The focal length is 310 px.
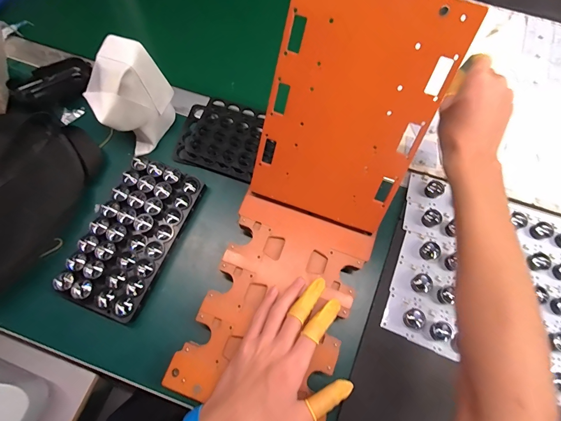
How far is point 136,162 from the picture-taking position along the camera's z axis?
40.3 centimetres

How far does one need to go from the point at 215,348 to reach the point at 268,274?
0.097 meters

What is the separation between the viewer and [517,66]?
511 mm

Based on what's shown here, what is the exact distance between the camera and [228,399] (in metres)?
0.290

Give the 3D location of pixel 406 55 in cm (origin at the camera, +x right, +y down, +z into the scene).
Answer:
(11.4, -14.0, 28.0)

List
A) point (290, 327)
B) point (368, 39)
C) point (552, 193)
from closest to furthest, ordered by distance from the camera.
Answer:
point (368, 39) → point (290, 327) → point (552, 193)

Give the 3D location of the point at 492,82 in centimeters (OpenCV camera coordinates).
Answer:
(22.9, -13.9, 33.5)

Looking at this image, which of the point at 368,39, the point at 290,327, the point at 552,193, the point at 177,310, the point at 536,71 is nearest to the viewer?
the point at 368,39

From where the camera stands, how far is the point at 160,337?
0.373 metres

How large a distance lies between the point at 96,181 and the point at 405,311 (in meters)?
0.442

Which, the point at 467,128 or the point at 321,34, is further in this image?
the point at 467,128

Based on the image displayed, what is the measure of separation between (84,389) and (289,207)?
19.42 inches

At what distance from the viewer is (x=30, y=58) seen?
506 millimetres

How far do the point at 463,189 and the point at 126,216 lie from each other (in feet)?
1.258

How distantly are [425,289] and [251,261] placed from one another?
214mm

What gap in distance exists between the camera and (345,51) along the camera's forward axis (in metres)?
0.290

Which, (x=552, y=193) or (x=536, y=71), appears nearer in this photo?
(x=552, y=193)

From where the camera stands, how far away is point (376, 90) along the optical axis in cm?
30.1

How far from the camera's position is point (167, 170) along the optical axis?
403 mm

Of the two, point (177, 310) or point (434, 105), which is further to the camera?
point (177, 310)

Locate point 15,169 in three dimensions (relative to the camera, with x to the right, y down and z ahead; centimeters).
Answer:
(-33.2, -5.2, 38.9)

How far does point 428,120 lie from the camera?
0.983 feet

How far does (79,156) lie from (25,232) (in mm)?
114
